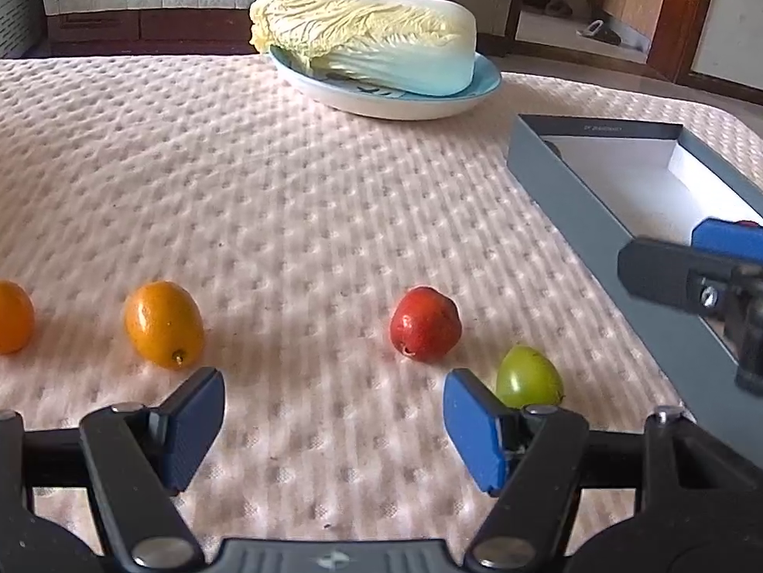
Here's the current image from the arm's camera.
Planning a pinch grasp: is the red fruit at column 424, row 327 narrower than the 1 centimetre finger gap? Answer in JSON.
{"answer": false}
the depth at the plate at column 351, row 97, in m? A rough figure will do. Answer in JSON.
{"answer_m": 0.42}
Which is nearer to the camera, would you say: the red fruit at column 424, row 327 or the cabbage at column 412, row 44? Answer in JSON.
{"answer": "red fruit"}
